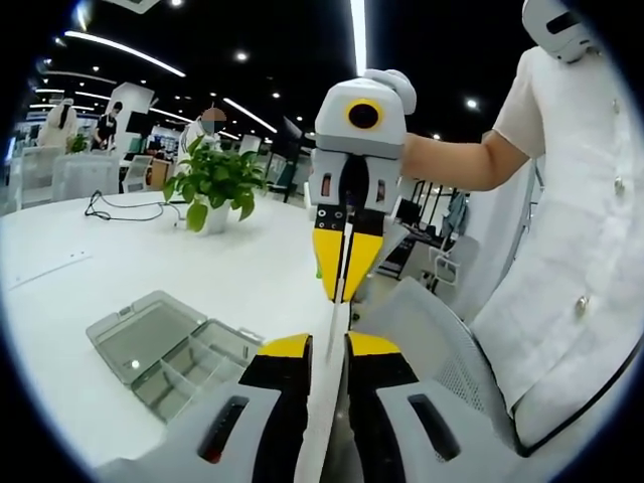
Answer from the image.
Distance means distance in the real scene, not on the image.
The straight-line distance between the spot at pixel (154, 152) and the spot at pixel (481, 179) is 5.6 metres.
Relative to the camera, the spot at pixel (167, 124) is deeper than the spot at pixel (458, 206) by 1.0 metres.
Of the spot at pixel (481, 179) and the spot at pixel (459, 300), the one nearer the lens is the spot at pixel (481, 179).
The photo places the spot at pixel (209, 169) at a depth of 0.6 metres.
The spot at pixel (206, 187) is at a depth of 0.5 metres.
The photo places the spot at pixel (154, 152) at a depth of 3.4 metres.
